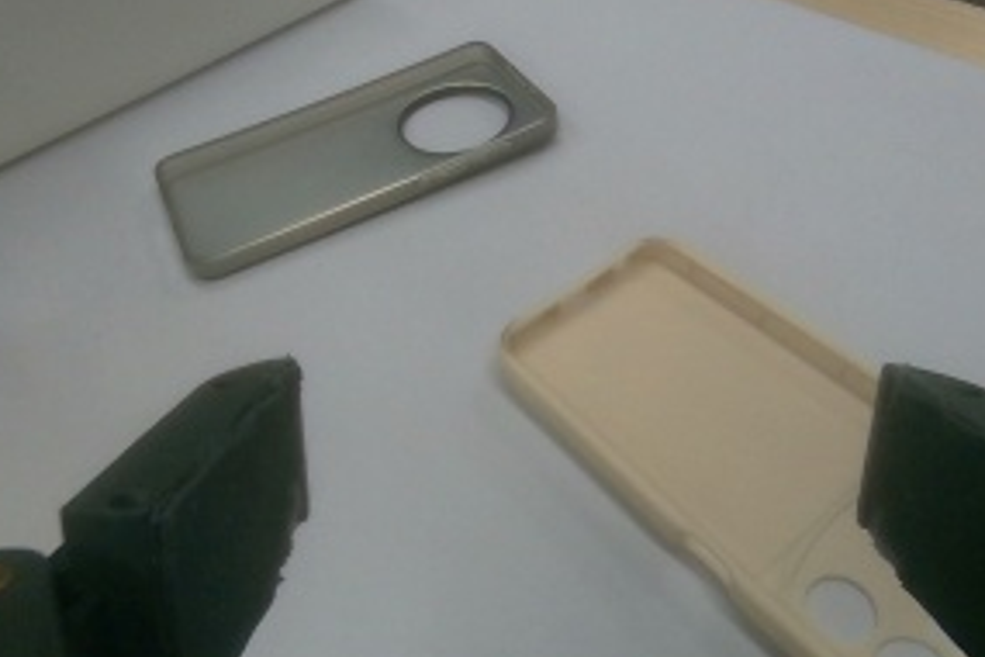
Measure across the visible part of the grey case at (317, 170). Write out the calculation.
Real size ≈ 17.1 cm
Edge pixels: (174, 224), (537, 88)
Size in pixels = √((537 − 174)² + (224 − 88)²) = 388 px
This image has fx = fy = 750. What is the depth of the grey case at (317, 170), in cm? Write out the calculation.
Distance from the camera = focal length × real size ÷ size in pixels = 750 × 17.1 ÷ 388 = 33.1 cm
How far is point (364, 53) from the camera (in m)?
0.386
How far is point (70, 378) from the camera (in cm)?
26.3
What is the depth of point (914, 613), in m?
0.187
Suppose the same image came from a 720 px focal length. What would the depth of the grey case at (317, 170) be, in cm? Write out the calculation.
Distance from the camera = focal length × real size ÷ size in pixels = 720 × 17.1 ÷ 388 = 31.7 cm
